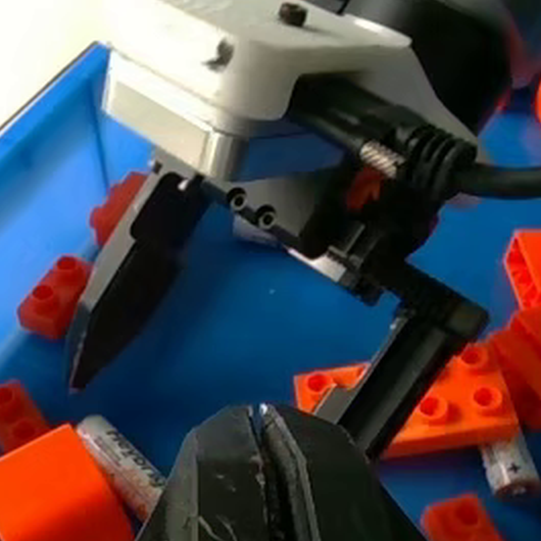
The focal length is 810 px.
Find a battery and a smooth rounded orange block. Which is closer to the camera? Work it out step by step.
Battery: pixel (507, 464), depth ≈ 21.6 cm
Smooth rounded orange block: pixel (54, 511), depth ≈ 19.2 cm
Depths: 19.2 < 21.6
Answer: smooth rounded orange block
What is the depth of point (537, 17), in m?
0.189
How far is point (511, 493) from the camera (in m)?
0.218
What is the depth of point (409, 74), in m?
0.156
